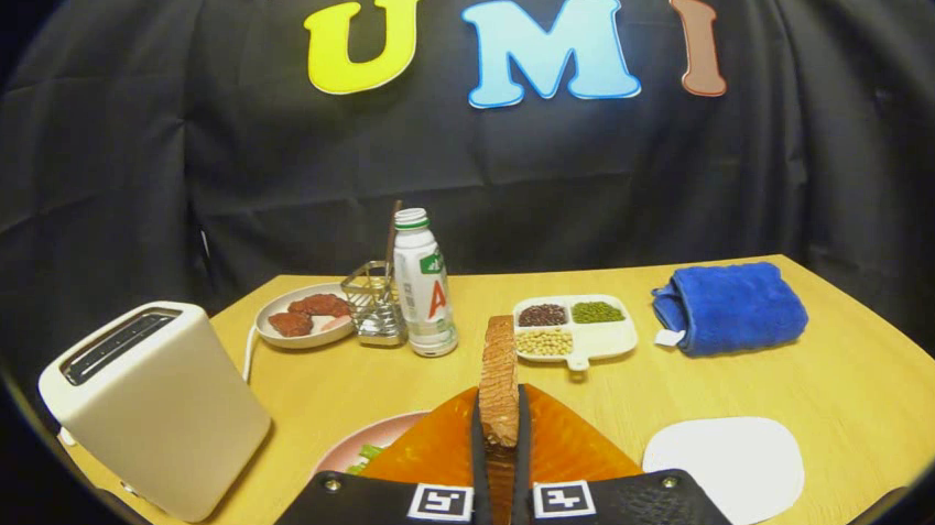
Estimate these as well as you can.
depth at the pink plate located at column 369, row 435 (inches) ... 10.1
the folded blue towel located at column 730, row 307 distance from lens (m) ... 0.360
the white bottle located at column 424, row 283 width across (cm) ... 6.2
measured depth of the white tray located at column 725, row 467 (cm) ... 19.9
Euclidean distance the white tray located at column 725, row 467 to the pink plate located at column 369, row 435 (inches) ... 12.0
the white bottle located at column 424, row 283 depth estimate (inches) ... 15.5
